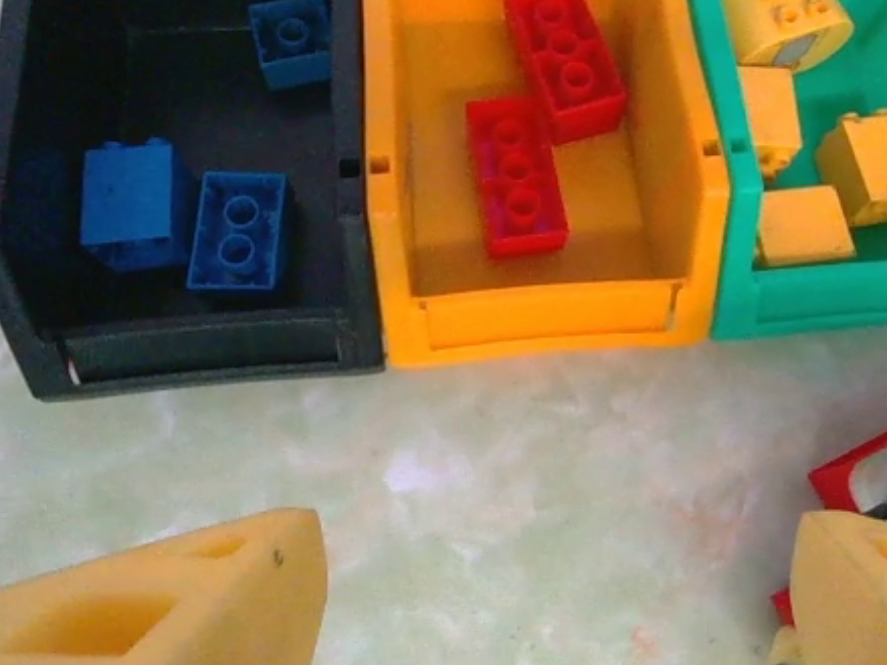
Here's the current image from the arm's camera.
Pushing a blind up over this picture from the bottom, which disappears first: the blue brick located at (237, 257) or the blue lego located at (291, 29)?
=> the blue brick
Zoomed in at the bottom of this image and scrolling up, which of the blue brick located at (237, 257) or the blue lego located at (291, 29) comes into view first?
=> the blue brick
